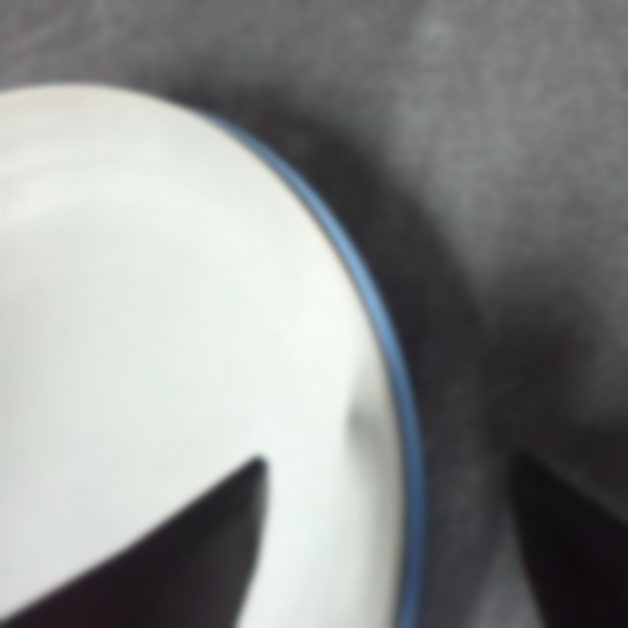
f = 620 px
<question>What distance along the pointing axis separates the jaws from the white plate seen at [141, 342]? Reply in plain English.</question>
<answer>About 5.3 centimetres along the axis.</answer>
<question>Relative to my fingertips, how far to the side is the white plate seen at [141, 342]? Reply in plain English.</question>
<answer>I'd say 6.8 centimetres left.</answer>
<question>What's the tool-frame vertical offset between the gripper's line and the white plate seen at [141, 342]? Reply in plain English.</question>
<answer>Approximately 0.7 centimetres up.</answer>
